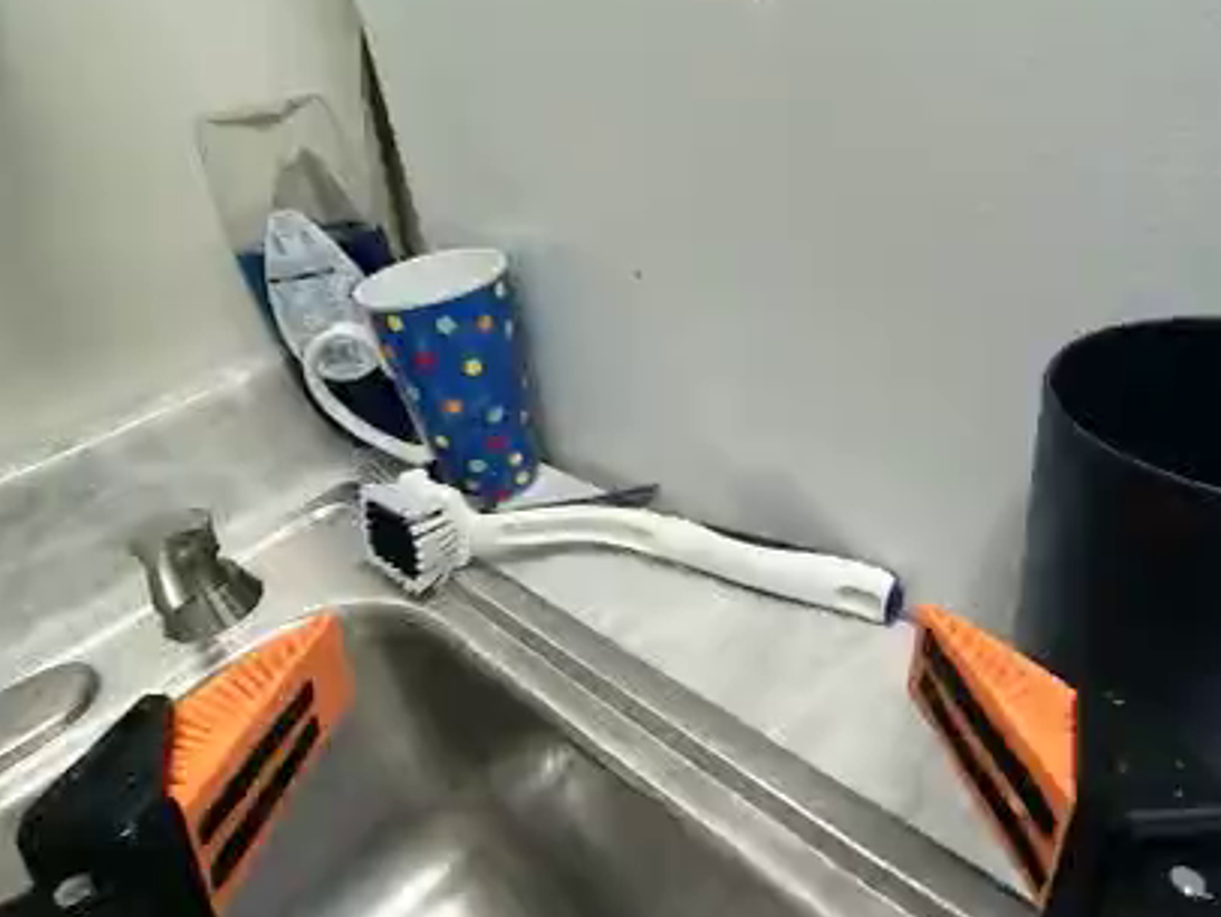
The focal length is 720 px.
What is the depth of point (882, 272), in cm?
26.6
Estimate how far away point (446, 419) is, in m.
0.416
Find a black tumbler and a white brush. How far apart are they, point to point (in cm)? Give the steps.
Black tumbler: at (1219, 569), depth ~ 14.3 cm
White brush: at (425, 533), depth ~ 37.5 cm
Difference across the image ~ 22.5 cm
Depth difference = 37.5 - 14.3 = 23.2 cm
Distance = sqrt(difference across the image**2 + depth difference**2) = sqrt(22.5**2 + 23.2**2) = 32.3 cm
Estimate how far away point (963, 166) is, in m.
0.229
